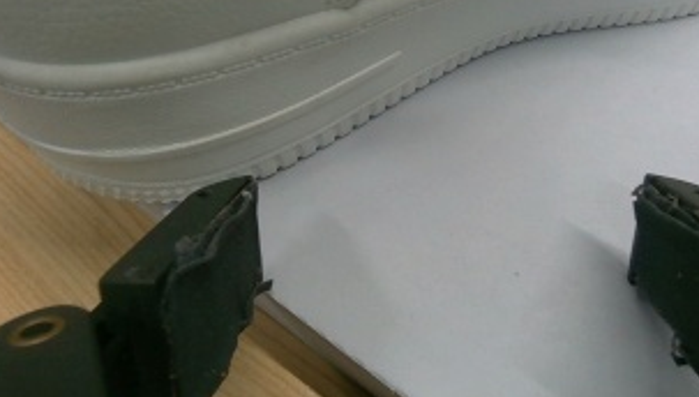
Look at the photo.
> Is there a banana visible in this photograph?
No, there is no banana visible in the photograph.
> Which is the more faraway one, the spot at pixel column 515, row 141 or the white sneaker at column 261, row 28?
The spot at pixel column 515, row 141 sits farther back.
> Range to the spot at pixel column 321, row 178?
0.123 metres from the camera.
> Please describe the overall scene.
A white shoe with a ridged sole edge rests at the top of the view, partly over a flat white surface. Beneath them is a light brown surface with a wood grain. Two dark gripper fingers with worn coverings extend into the view from the lower left and the right.
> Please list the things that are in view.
White shoe, flat white surface, wood-grain surface, dark gripper fingers.
